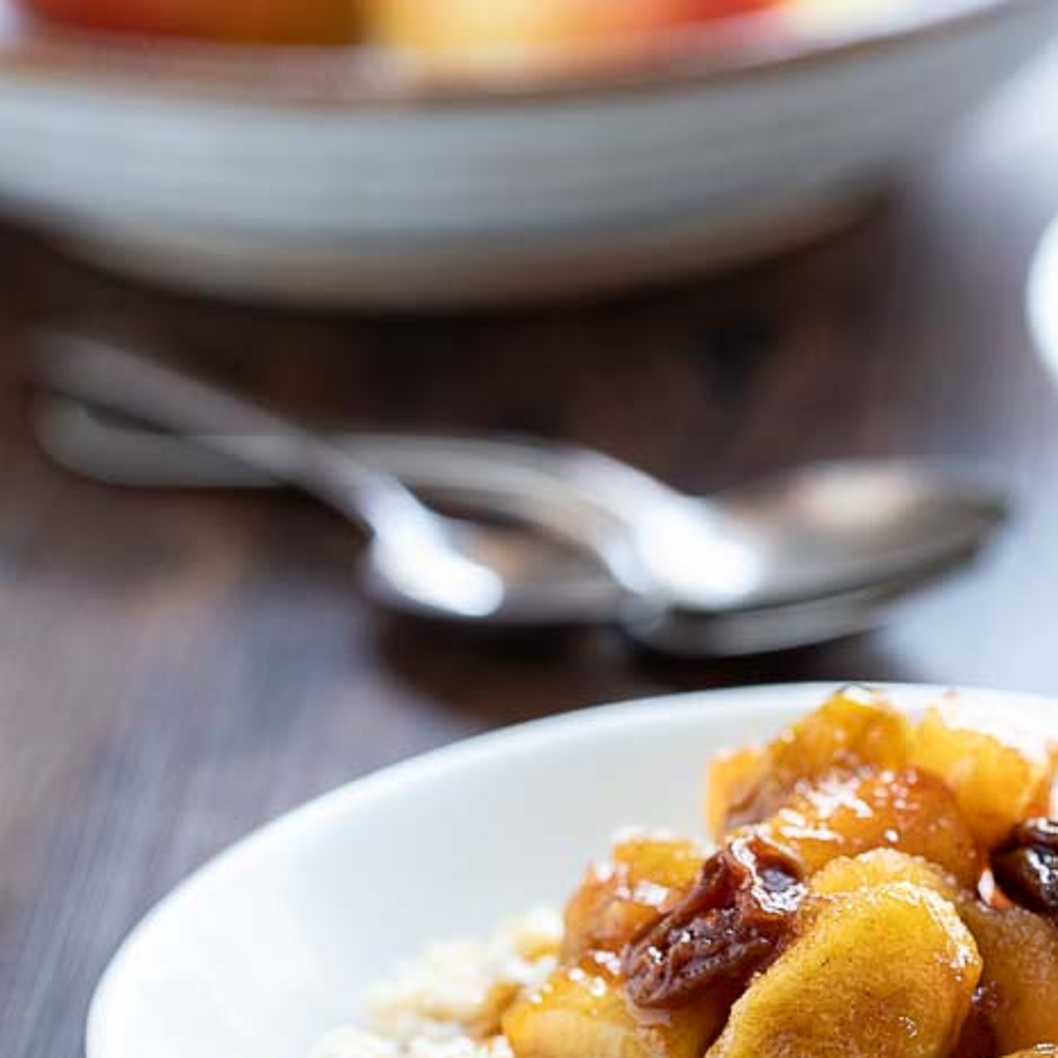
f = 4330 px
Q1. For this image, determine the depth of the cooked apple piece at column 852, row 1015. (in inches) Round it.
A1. 16 in

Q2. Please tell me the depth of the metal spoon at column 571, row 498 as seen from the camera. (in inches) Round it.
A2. 25 in

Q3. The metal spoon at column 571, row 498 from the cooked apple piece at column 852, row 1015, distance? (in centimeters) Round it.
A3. 23 cm

